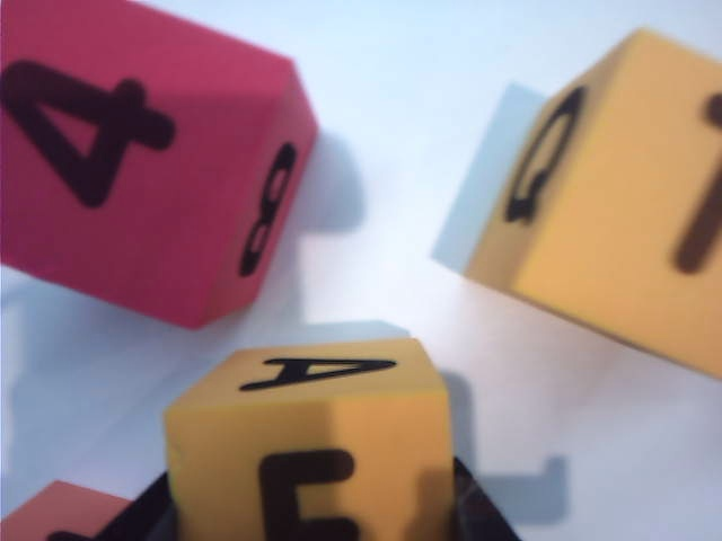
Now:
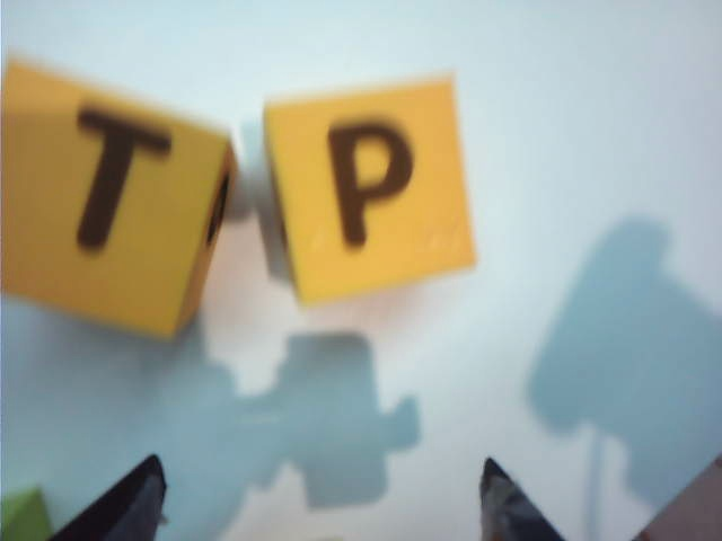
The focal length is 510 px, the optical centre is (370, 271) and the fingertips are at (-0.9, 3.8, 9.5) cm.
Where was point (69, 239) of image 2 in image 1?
[661, 258]
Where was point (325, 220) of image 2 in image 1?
out of view
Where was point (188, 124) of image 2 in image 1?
out of view
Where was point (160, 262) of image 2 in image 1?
out of view
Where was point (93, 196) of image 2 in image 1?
[702, 205]
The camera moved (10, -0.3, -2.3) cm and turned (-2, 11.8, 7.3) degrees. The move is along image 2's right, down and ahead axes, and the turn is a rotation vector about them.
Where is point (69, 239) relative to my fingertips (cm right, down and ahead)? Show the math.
Same point in image 1: (661, 258)
Lens distortion: small
Without the rotation = (661, 258) rotated by (2, -11.8, -7.3) degrees = (531, 215)
Shift in x = 531 − 69 = 462 px
Pixels from centre = 531 − 370 = 161 px
Depth = (focal length × move right − pixels from centre × move ahead) / shift = (510 × 10 − 161 × (-2.3)) / 462 = (5100 − (-370.3)) / 462 = 5470.3 / 462 = 11.8 cm
Right of the camera = (x − centre x) × depth / focal length = (69 − 370) × 11.8 / 510 = -7.0 cm
Down from the camera = (y − centre y) × depth / focal length = (239 − 271) × 11.8 / 510 = -0.7 cm
Offset = (right, down, depth) − fingertips = (-7.0, -0.7, 11.8) − (-0.9, 3.8, 9.5) = (-6.1, -4.5, 2.3) cm
Between the fingers? no
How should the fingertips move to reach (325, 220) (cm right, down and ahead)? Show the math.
Same point in image 1: out of view, so can't triangulate
Estimated depth ≈ 13.3 cm
Right of the camera = (x − centre x) × depth / focal length = (325 − 370) × 13.3 / 510 = -1.2 cm
Down from the camera = (y − centre y) × depth / focal length = (220 − 271) × 13.3 / 510 = -1.3 cm
Offset = (right, down, depth) − fingertips = (-1.2, -1.3, 13.3) − (-0.9, 3.8, 9.5) = (-0.3, -5.1, 3.8) cm
Between the fingers? no
